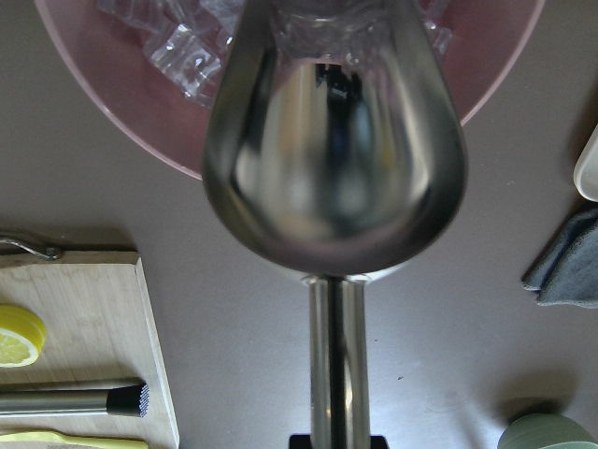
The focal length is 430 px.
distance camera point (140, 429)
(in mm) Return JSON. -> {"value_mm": 505}
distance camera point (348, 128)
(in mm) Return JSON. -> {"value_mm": 130}
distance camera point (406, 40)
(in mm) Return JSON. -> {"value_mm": 152}
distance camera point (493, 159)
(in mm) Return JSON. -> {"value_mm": 332}
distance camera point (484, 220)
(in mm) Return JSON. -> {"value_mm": 370}
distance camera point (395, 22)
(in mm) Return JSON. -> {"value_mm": 159}
